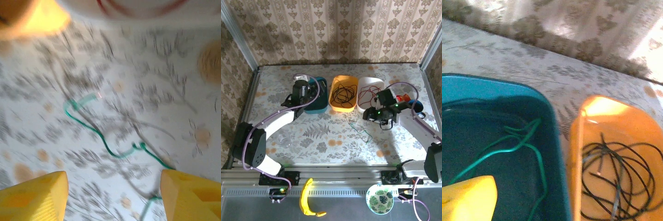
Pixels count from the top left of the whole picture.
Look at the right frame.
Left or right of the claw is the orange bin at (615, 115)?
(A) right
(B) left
(A) right

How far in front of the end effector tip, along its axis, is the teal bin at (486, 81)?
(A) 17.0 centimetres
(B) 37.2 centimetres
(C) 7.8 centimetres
(A) 17.0 centimetres

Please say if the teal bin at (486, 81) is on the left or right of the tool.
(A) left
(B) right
(A) left

